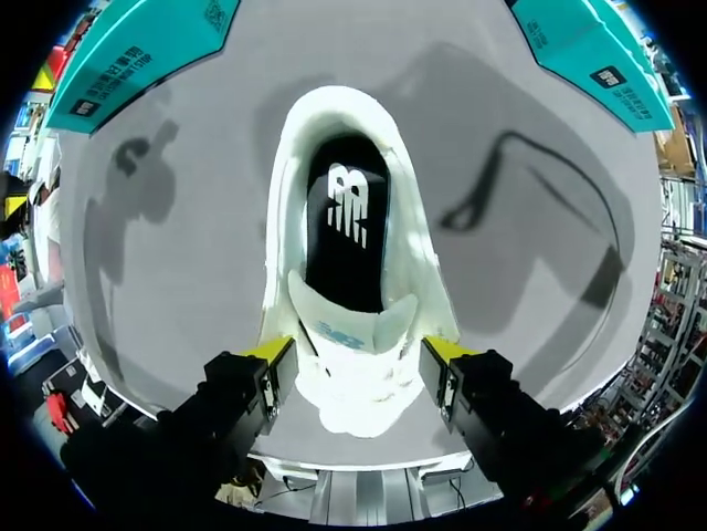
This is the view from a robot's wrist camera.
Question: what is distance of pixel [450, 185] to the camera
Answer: 19.6 cm

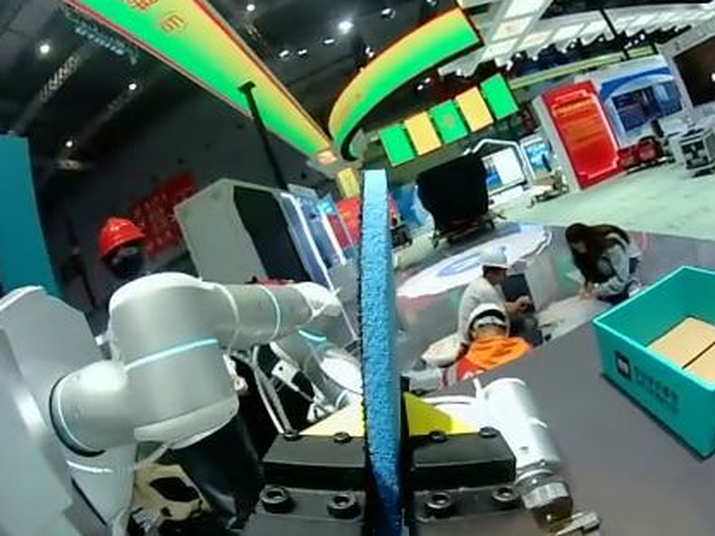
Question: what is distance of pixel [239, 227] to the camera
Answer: 508.3 cm

